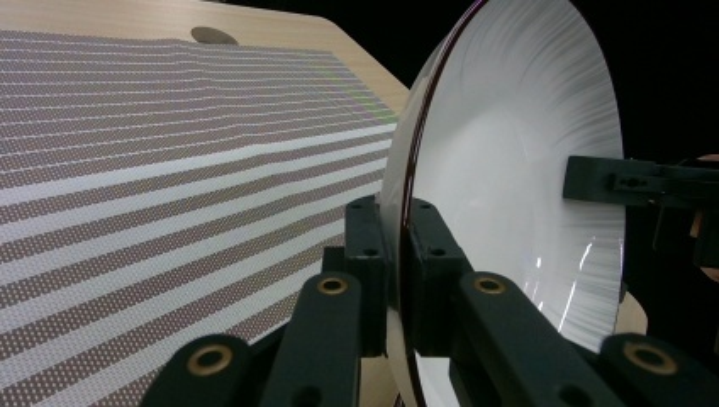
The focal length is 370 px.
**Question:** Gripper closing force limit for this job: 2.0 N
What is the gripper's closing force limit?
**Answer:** 2.0 N

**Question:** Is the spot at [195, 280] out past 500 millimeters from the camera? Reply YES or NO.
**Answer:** NO

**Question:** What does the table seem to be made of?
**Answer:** Light-coloured wood, it seems.

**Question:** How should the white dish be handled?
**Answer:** Grip its rim firmly but gently, and set it down slowly so it doesn't chip.

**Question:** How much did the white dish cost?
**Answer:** Can't tell from the photo.

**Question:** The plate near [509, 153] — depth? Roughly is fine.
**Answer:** The plate near [509, 153] sits about 183 millimeters away.

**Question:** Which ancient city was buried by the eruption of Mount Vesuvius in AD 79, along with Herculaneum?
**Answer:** Pompeii

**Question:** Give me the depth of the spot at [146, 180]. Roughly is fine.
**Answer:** The depth is 236 millimeters.

